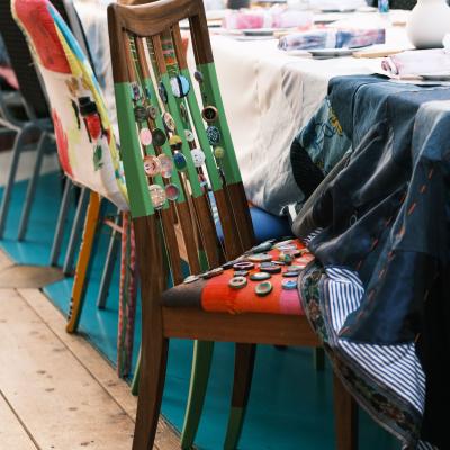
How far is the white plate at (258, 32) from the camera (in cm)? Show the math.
Endpoints: (240, 30), (276, 30)
Real span: about 9.9 cm
Apparent span = 276 - 240 = 36 px
Focal length: about 990 px
Depth = focal length * real span / apparent span = 990 * 9.9 / 36 = 272.2 cm
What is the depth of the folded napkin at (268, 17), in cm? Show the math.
Endpoints: (223, 20), (313, 17)
Real span: about 25.7 cm
Apparent span = sqrt((313 - 223)^2 + (20 - 17)^2) = 90 px
Depth = focal length * real span / apparent span = 990 * 25.7 / 90 = 282.7 cm
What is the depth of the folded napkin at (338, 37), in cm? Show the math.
Endpoints: (278, 40), (385, 37)
Real span: about 25.0 cm
Apparent span = sqrt((385 - 278)^2 + (40 - 37)^2) = 107 px
Depth = focal length * real span / apparent span = 990 * 25.0 / 107 = 231.3 cm
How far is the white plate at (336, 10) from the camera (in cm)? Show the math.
Endpoints: (320, 10), (356, 10)
Real span: about 12.4 cm
Apparent span = 356 - 320 = 36 px
Depth = focal length * real span / apparent span = 990 * 12.4 / 36 = 341.0 cm
